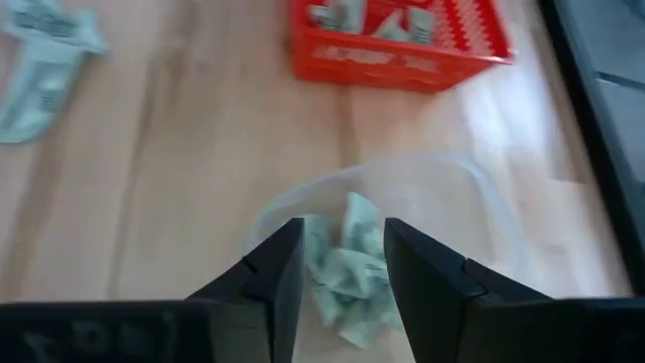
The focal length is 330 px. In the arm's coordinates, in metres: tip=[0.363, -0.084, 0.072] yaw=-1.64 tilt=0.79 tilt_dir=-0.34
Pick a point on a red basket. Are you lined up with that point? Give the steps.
Red basket: at (337, 56)
Spot straight below the gripper: (300, 268)
Error right in the picture: about 0.011 m
Error up in the picture: about 0.120 m
Picture right, in the arm's axes = (cos(yaw), sin(yaw)) = (cos(-1.64), sin(-1.64)) = (-0.069, -0.998)
Picture up, in the arm's axes = (-sin(yaw), cos(yaw)) = (0.998, -0.069)
Move = error right * picture right + error up * picture up = 0.011 * (-0.069, -0.998) + 0.120 * (0.998, -0.069) = (0.119, -0.019) m
Target = tip + move = (0.363, -0.084) + (0.119, -0.019) = (0.482, -0.103) m
Length of the move = sqrt(0.119^2 + (-0.019)^2) = 0.121 m
Lined up (within 0.02 m)? 0.121 >= 0.02, so no
